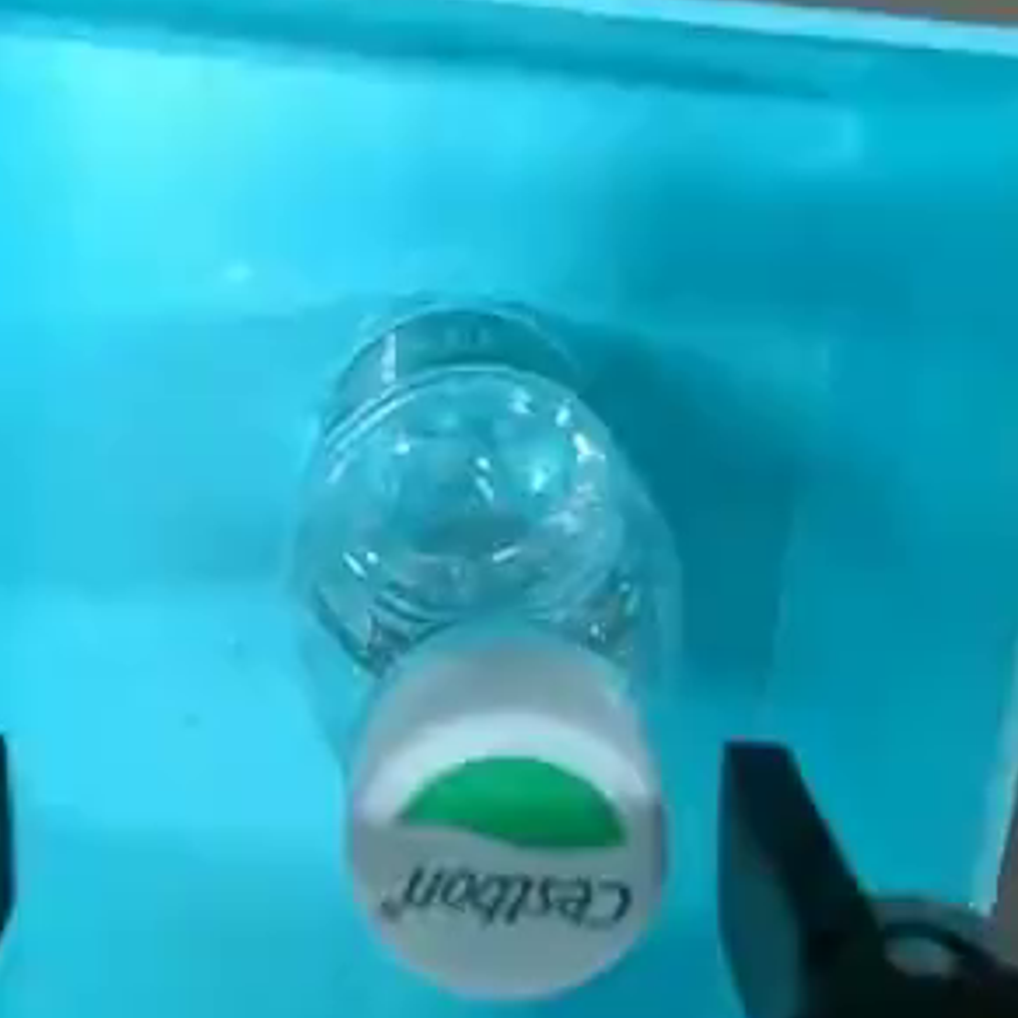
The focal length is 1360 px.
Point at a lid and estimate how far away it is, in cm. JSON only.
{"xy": [502, 848], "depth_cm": 12.8}
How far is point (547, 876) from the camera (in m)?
0.13
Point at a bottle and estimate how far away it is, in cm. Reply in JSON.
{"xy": [488, 561], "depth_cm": 17.7}
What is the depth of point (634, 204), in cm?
29.6
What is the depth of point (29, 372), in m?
0.30
